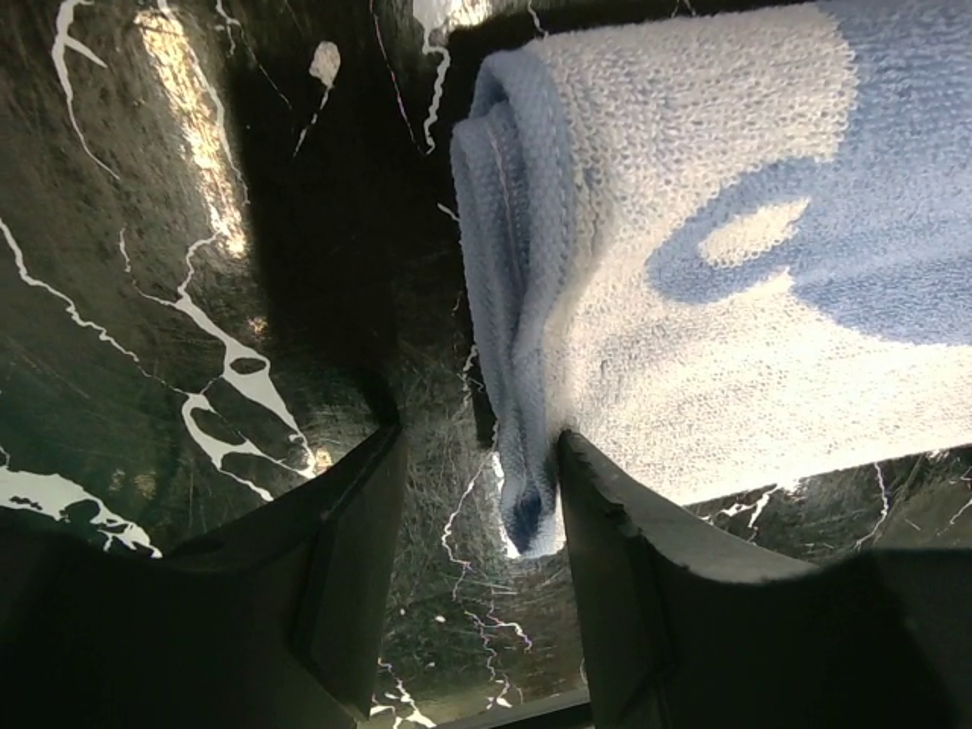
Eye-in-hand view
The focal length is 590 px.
Prompt: I want to know the distance between the gripper fingertips and the towel near (717,208). No need to be exact.
Response: 78 millimeters

